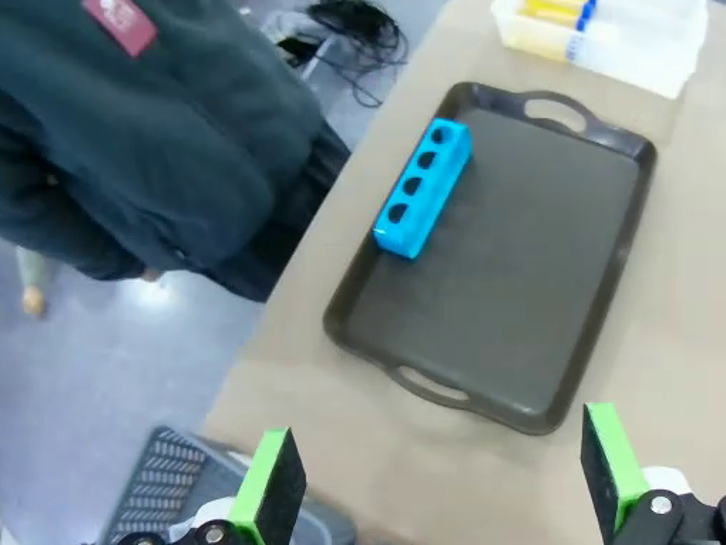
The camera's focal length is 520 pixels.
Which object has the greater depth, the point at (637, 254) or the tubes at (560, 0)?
The more distant is the tubes at (560, 0).
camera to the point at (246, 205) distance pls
Depth: 68.9 cm.
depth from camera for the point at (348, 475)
Its depth is about 54.3 cm.
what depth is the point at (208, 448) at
About 46.0 cm from the camera.
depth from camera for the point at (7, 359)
Somewhere near 198.1 cm.
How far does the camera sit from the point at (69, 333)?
191.7 cm, roughly.
